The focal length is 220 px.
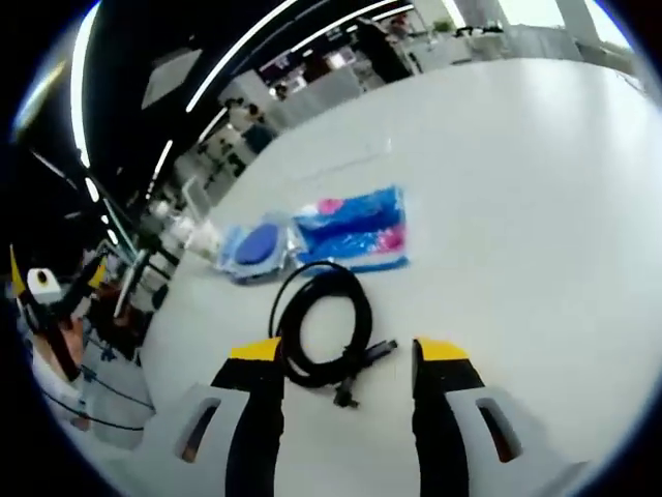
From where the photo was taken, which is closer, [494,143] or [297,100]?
[494,143]

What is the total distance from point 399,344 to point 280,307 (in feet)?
0.456

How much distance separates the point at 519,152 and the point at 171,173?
570.8 cm

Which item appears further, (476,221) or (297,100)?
(297,100)

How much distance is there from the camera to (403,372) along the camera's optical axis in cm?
12.6

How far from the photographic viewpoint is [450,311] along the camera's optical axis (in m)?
0.136

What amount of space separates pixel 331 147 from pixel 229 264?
0.326 metres

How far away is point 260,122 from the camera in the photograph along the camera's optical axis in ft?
10.010

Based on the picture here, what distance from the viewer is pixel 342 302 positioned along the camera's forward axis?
191 mm

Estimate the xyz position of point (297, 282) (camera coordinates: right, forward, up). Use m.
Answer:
(-0.050, 0.239, -0.044)

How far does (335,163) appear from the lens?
1.280 ft

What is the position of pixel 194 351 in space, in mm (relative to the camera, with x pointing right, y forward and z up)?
(-234, 259, -174)

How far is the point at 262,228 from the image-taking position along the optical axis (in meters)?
0.340

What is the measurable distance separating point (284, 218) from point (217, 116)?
15.911 feet

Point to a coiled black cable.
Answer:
(324, 332)

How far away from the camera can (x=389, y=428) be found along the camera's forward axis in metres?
0.102

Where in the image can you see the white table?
(538,208)

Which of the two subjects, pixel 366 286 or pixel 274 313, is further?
pixel 274 313

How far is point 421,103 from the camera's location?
0.396 meters
